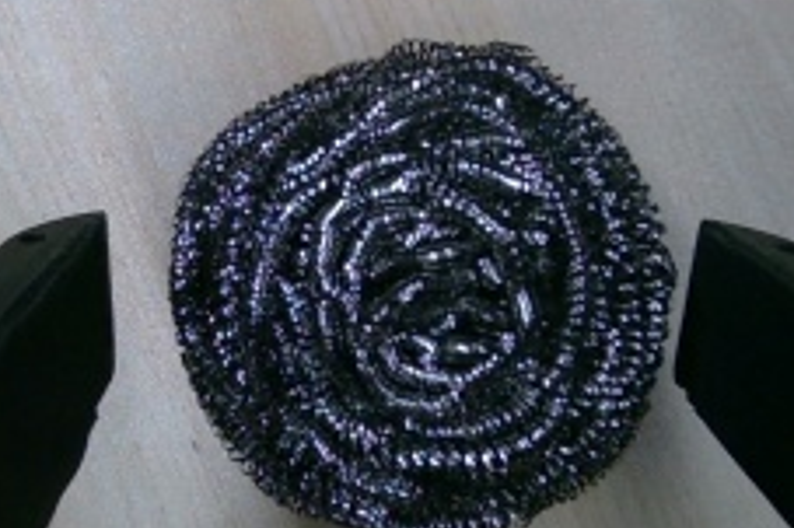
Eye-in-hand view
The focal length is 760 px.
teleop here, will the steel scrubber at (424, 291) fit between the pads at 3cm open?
nope

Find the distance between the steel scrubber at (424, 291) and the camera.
roughly 0.081m

